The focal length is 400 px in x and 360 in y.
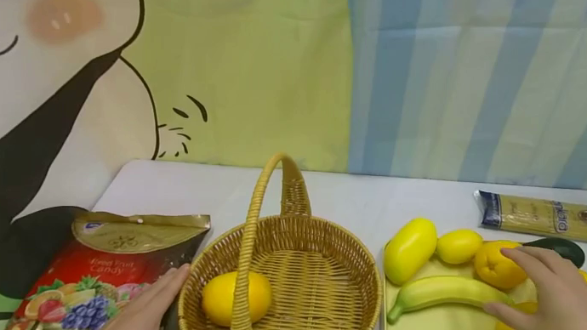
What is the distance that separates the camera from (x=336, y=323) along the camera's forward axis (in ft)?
1.748

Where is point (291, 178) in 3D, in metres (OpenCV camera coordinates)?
(-0.001, 0.019, 0.516)

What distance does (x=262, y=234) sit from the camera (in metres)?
0.616

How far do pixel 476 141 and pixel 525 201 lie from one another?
149 mm

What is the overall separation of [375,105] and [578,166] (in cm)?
40.7

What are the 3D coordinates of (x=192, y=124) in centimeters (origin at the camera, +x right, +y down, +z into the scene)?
(-17.5, -7.9, 74.4)

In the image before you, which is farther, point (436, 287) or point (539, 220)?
point (539, 220)

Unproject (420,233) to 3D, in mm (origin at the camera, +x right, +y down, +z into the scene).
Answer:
(195, 117, 589)

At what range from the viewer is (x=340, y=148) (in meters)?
0.721

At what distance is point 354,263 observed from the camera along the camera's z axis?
579mm

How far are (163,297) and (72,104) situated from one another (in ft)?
1.191

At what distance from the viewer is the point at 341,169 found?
76.6cm

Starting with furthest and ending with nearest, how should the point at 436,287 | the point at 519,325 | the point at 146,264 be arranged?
the point at 146,264, the point at 436,287, the point at 519,325

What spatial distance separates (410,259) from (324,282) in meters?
0.134

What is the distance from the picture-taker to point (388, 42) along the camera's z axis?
0.535 meters

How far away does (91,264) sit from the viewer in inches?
23.47

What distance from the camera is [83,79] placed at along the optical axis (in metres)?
0.657

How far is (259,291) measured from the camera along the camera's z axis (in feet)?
1.705

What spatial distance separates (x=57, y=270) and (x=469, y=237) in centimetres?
59.6

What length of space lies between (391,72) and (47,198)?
0.541 metres

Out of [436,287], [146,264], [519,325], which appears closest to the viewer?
[519,325]
